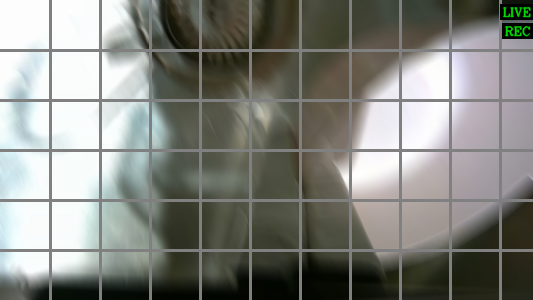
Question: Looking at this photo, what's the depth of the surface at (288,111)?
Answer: approx. 288 millimetres

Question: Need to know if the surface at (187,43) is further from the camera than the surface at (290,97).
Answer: no

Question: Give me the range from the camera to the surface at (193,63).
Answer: approx. 250 millimetres

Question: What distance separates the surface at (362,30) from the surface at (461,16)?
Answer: approx. 97 millimetres

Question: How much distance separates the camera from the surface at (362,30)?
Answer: approx. 271 millimetres

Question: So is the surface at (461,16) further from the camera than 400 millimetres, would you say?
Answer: no

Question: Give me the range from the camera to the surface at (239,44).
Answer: approx. 253 millimetres

